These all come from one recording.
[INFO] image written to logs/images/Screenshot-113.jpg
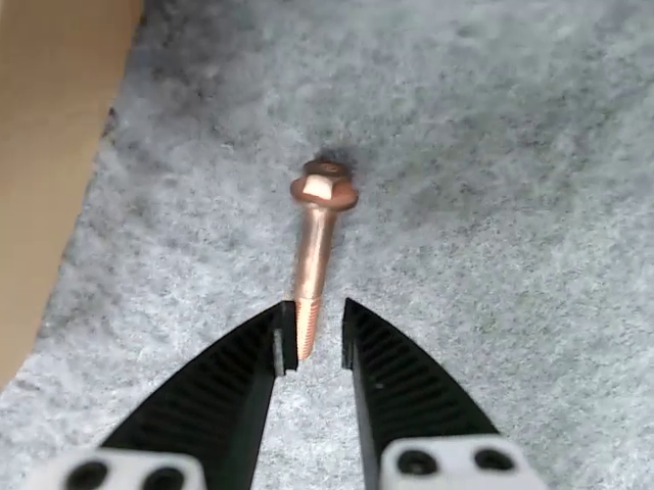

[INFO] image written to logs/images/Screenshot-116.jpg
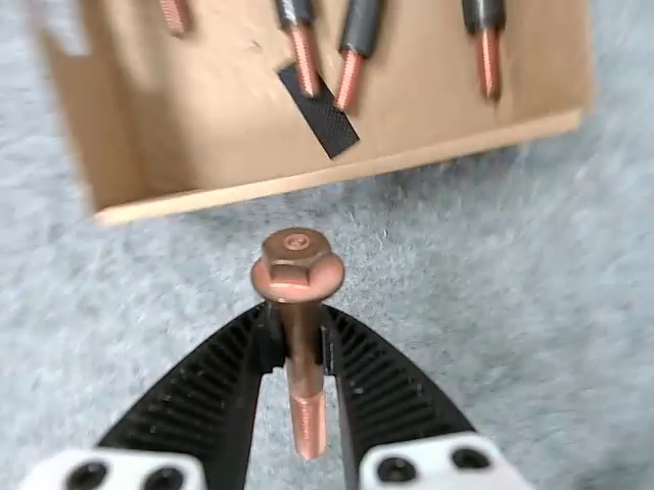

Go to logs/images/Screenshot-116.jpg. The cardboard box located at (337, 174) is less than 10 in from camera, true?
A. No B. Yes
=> B.
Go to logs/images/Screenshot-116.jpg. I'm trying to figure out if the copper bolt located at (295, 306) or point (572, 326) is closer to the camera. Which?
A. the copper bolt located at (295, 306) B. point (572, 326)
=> A.
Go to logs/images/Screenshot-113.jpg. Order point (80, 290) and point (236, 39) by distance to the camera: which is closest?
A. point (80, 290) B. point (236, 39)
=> B.
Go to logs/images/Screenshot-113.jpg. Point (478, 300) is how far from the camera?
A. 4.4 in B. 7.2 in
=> B.
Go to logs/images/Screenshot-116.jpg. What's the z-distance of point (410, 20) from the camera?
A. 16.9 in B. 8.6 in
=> B.
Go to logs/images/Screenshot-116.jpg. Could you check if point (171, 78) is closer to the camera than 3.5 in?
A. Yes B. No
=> B.
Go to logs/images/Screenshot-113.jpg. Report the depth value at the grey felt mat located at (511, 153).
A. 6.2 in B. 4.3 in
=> A.
